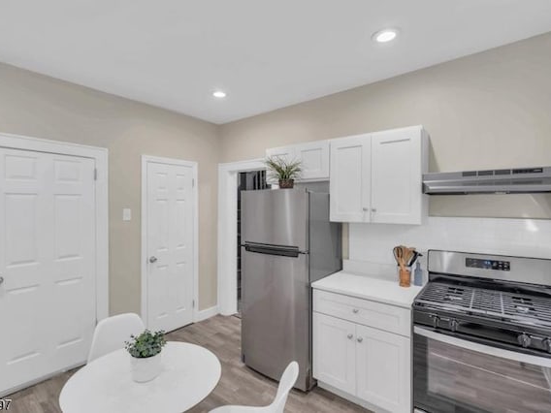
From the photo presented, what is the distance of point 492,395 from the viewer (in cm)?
166

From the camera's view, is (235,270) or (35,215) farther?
(235,270)

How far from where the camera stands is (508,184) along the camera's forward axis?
1.86 m

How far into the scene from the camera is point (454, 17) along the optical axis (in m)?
1.85

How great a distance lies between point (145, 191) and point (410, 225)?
278 centimetres

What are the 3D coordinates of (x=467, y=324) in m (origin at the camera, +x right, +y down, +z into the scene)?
(1.14, 0.70, 1.74)

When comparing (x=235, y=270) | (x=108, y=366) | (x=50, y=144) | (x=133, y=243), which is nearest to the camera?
(x=108, y=366)

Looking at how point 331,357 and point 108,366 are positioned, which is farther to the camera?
point 331,357

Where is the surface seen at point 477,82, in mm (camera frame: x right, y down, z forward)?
(1557, -953, 2258)

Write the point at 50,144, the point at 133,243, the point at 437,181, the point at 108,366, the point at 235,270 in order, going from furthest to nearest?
1. the point at 235,270
2. the point at 133,243
3. the point at 50,144
4. the point at 437,181
5. the point at 108,366

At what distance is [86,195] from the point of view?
9.16 ft

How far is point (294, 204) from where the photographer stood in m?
2.46

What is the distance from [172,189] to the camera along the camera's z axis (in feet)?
11.6

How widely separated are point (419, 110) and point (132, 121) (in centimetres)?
290

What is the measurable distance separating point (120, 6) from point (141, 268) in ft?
8.21

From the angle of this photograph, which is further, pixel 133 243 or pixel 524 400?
pixel 133 243

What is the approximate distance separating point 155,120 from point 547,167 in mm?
3544

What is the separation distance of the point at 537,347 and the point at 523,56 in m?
1.94

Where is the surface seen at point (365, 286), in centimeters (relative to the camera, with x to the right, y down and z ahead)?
(74, 66, 239)

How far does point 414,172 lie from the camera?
2.25 meters

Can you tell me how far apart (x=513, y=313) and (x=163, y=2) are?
275 centimetres

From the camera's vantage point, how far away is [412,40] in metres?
2.09

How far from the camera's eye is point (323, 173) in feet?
9.24
